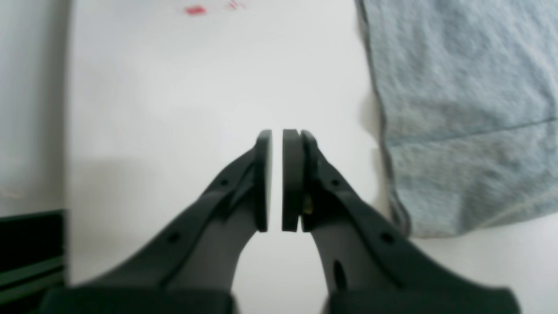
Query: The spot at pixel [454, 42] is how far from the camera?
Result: about 21.0 cm
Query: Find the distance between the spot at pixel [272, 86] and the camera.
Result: about 24.0 cm
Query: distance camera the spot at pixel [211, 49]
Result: about 25.5 cm
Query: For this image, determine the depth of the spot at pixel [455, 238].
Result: about 20.7 cm
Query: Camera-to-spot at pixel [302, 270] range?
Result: about 22.2 cm
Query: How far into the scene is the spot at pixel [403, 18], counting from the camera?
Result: about 21.8 cm
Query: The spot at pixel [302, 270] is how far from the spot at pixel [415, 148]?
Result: about 15.2 cm
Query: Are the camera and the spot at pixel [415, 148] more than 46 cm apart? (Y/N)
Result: N
